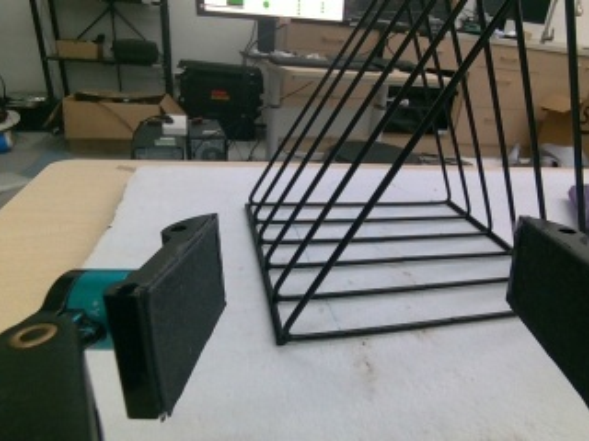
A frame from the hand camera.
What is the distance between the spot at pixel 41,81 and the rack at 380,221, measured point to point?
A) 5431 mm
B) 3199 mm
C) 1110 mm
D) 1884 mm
B) 3199 mm
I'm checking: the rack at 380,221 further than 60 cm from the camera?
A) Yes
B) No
B) No
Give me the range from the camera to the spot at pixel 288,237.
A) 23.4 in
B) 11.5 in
B) 11.5 in
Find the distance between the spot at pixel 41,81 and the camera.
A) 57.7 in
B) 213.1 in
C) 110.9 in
C) 110.9 in
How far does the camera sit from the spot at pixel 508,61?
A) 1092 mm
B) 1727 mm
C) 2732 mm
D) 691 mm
C) 2732 mm
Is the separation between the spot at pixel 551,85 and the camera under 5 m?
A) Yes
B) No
A) Yes
